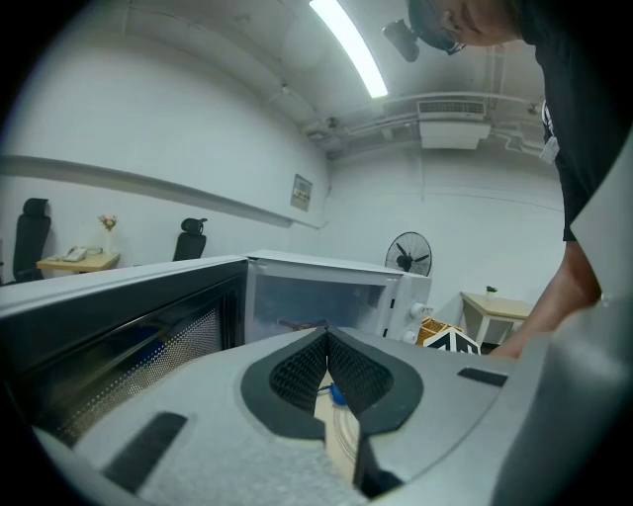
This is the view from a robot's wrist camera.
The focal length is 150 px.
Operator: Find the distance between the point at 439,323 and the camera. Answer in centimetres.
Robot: That's 43 cm.
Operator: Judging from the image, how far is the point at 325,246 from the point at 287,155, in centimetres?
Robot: My estimate is 172 cm.
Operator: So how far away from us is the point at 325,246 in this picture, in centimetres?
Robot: Depth: 283 cm.
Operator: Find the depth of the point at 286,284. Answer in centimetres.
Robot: Looks like 52 cm.
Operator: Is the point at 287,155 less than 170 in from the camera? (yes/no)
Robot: Yes.
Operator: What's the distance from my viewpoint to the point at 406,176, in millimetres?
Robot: It's 2070 mm away.
